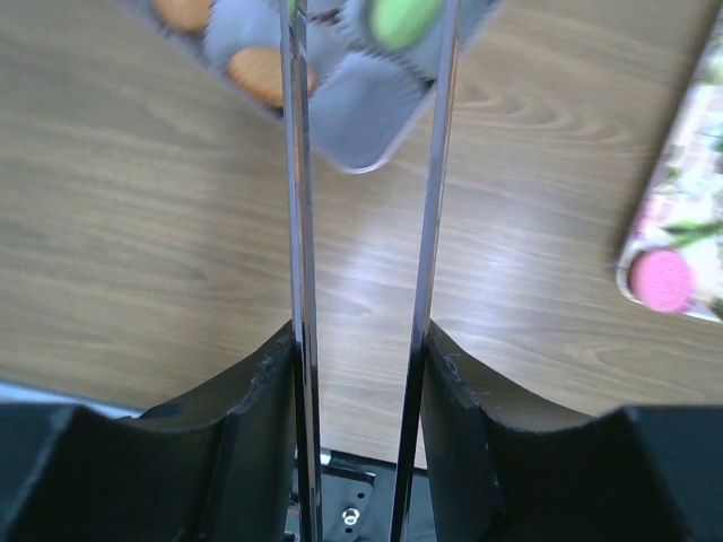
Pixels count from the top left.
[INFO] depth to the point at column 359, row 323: 33.7 cm
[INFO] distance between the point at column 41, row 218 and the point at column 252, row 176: 15.2 cm
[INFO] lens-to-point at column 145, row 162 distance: 29.6 cm
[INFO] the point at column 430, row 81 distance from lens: 26.7 cm
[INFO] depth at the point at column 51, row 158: 29.4 cm
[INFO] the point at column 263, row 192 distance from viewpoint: 30.5 cm
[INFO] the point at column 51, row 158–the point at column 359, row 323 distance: 24.1 cm
